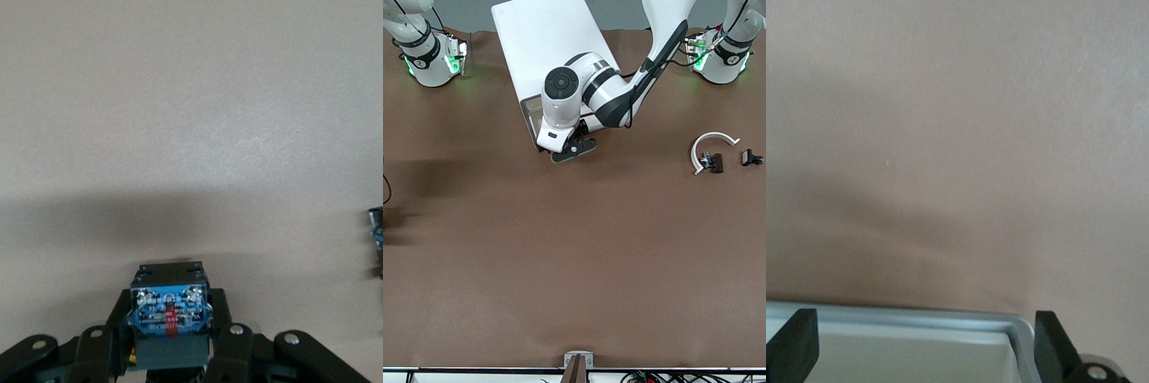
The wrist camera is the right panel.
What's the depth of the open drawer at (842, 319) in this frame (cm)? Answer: 27.3
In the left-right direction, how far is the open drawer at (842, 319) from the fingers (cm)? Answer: 6.9 left
